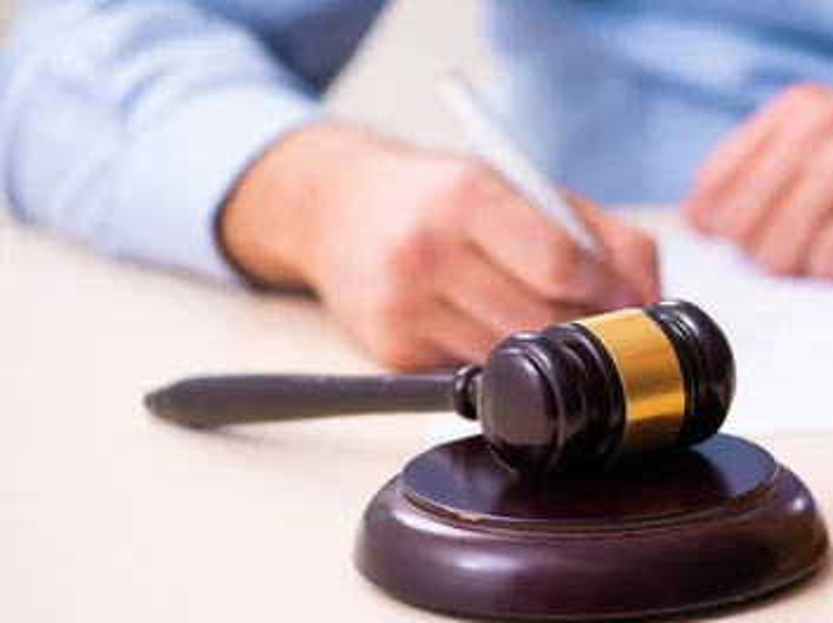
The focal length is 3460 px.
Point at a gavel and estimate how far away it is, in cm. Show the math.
Location: (520, 390)
Opposite edges: (152, 409), (732, 381)
Apparent span = √((732 - 152)² + (409 - 381)²) = 581 px
Physical span ≈ 16.0 cm
Depth = focal length × physical span / apparent span = 3460 × 16.0 / 581 = 95.3 cm
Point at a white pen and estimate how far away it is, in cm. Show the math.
Location: (510, 156)
Opposite edges: (442, 79), (595, 253)
Apparent span = √((595 - 442)² + (253 - 79)²) = 232 px
Physical span ≈ 8.1 cm
Depth = focal length × physical span / apparent span = 3460 × 8.1 / 232 = 120.8 cm
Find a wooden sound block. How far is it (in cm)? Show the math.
Location: (591, 534)
Opposite edges: (355, 543), (822, 529)
Apparent span = √((822 - 355)² + (543 - 529)²) = 467 px
Physical span ≈ 12.7 cm
Depth = focal length × physical span / apparent span = 3460 × 12.7 / 467 = 94.1 cm
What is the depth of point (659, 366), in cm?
95.6
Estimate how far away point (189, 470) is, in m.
1.08
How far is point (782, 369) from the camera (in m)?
1.17
